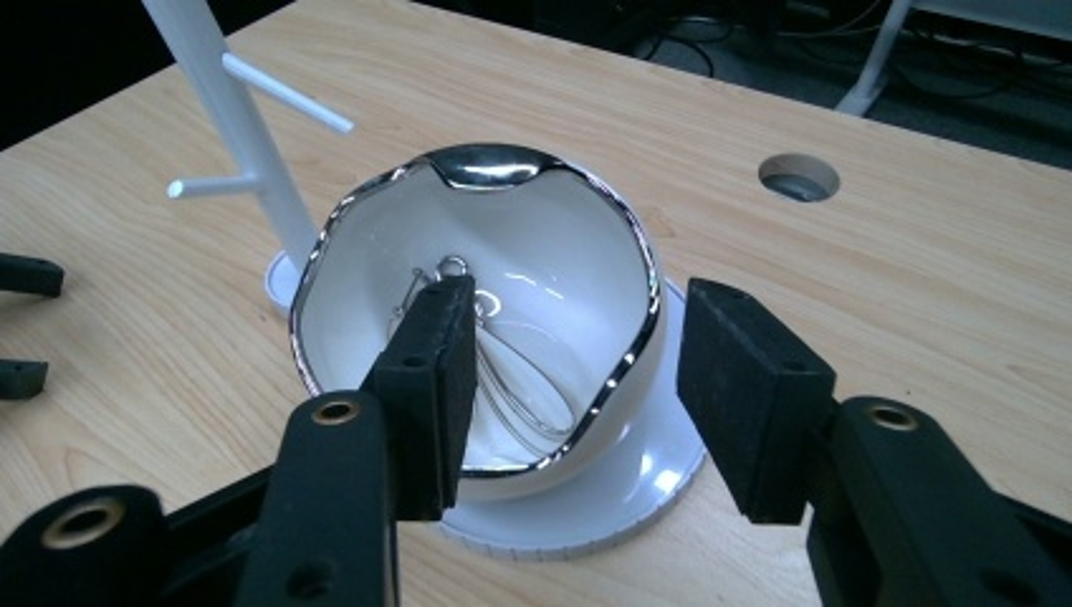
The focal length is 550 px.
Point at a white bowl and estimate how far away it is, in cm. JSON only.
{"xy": [590, 309], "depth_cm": 23.2}
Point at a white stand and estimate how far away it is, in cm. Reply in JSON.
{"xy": [221, 74], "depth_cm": 21.7}
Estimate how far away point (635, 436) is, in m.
0.235
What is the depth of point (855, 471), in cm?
6.2
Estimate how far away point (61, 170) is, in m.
0.417
